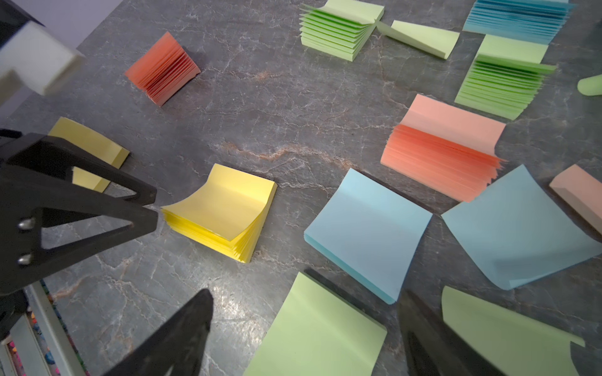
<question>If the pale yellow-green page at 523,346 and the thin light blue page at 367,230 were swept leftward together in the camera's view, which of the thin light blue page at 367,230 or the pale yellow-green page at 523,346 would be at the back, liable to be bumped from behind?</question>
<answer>the pale yellow-green page</answer>
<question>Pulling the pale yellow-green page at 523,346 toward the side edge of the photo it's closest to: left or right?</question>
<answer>right</answer>
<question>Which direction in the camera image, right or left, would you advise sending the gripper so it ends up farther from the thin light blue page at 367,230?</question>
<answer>left</answer>
